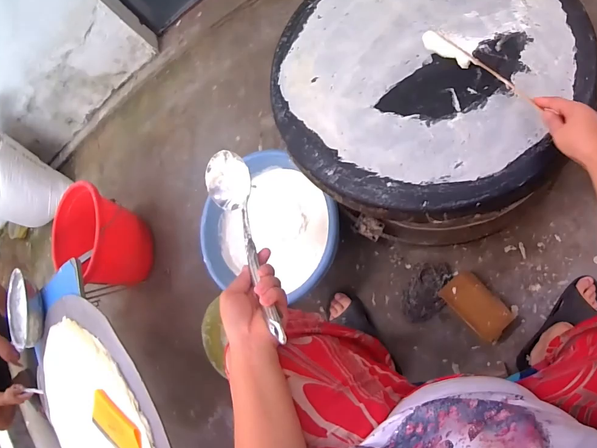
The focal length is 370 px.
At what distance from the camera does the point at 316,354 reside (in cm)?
46.9

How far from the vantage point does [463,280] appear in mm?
675

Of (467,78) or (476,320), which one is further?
(476,320)

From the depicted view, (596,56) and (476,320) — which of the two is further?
(476,320)

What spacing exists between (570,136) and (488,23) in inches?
11.17

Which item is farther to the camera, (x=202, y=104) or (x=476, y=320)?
(x=202, y=104)

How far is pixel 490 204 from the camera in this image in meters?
0.48

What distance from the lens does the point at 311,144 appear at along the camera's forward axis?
1.973 ft

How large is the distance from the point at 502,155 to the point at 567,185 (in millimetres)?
362

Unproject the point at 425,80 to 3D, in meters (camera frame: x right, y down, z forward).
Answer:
(0.193, -0.223, 0.526)

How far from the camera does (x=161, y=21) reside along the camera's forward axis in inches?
47.87

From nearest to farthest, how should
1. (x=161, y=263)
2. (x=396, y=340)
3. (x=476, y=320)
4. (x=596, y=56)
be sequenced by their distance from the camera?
(x=596, y=56) < (x=476, y=320) < (x=396, y=340) < (x=161, y=263)

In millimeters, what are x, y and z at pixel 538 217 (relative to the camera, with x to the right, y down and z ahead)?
(500, 3, 673)

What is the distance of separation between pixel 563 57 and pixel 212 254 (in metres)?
0.82

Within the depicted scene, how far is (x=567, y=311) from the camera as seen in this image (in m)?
0.59

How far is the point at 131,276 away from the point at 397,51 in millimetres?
956

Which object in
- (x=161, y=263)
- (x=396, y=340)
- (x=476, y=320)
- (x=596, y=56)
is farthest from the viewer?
(x=161, y=263)

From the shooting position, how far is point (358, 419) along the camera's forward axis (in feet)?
1.43

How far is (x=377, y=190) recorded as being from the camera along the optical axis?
0.54m

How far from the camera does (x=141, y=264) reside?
1.08 metres

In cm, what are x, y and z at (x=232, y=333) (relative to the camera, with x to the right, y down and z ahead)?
(-7.9, 12.4, 41.2)

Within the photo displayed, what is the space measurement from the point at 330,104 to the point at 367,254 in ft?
1.20

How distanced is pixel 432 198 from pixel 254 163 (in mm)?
496
